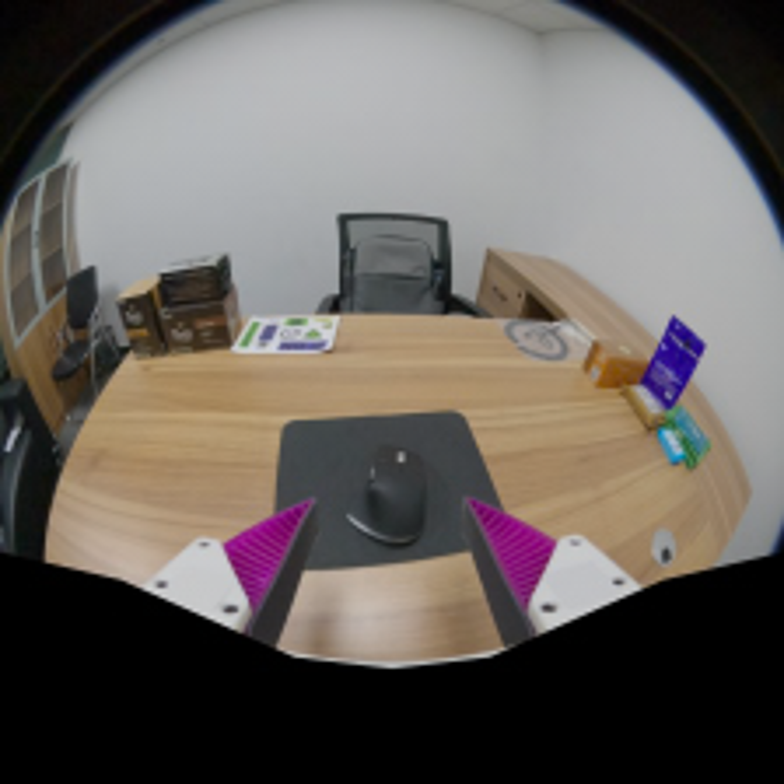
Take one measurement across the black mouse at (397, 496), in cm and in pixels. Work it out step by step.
Physical size ~ 6.0 cm
Edges: (369, 484), (424, 508)
Apparent size = sqrt((424 - 369)**2 + (508 - 484)**2) = 60 px
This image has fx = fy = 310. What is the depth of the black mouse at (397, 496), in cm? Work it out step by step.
Depth = focal length * physical size / apparent size = 310 * 6.0 / 60 = 31.0 cm
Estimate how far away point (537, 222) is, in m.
1.526
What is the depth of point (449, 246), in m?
1.065
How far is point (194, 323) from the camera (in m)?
0.471
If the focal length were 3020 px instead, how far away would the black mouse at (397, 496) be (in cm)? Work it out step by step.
Depth = focal length * physical size / apparent size = 3020 * 6.0 / 60 = 302.0 cm
